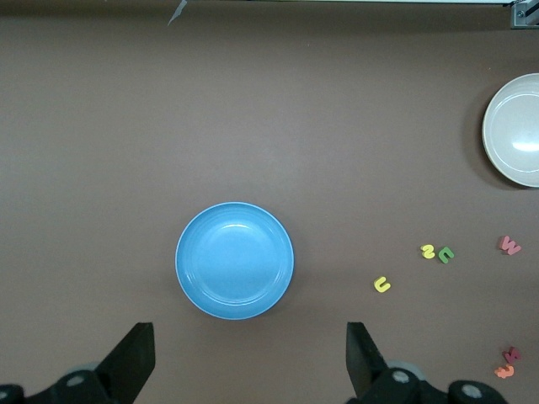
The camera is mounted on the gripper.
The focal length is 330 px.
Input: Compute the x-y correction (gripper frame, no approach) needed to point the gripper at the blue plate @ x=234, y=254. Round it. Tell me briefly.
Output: Move 5cm left and 6cm down.
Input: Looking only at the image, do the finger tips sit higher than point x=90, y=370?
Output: Yes.
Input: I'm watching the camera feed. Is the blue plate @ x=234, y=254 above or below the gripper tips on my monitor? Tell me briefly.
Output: The blue plate @ x=234, y=254 appears above the gripper tips in the camera image.
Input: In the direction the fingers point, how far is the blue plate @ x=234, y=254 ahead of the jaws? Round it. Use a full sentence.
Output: The axial distance from the jaws to the blue plate @ x=234, y=254 is 39cm.
